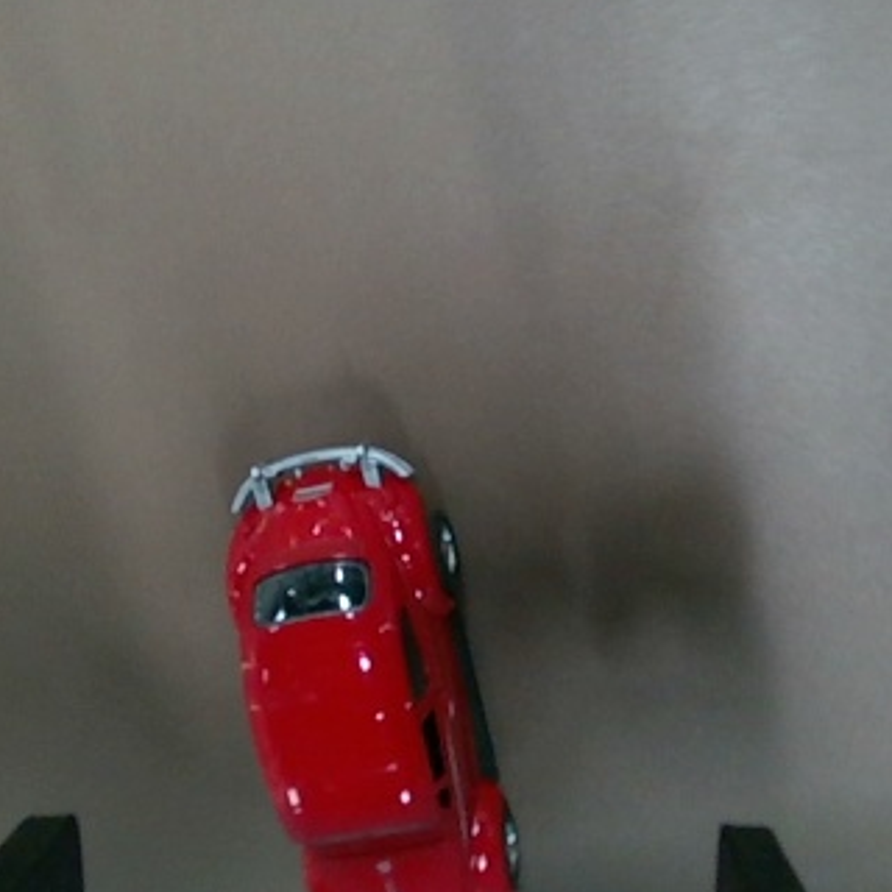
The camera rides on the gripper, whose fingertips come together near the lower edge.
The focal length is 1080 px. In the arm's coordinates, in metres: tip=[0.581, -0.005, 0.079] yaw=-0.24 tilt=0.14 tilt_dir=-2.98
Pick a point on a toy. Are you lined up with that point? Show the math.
Toy: pixel (372, 734)
Where the gripper would land: (455, 719)
Error right in the picture ≈ -0.014 m
Error up in the picture ≈ 0.003 m
Picture right, in the arm's axes = (cos(yaw), sin(yaw)) = (cos(-0.24), sin(-0.24)) = (0.971, -0.238)
Picture up, in the arm's axes = (-sin(yaw), cos(yaw)) = (0.238, 0.971)
Move = error right × picture right + error up × picture up = -0.014 × (0.971, -0.238) + 0.003 × (0.238, 0.971) = (-0.013, 0.006) m
New position = tip + move = (0.581, -0.005) + (-0.013, 0.006) = (0.568, 0.001) m
Length of the move = √((-0.013)² + 0.006²) = 0.014 m
Lined up (within 0.02 m)? 0.014 < 0.02, so yes
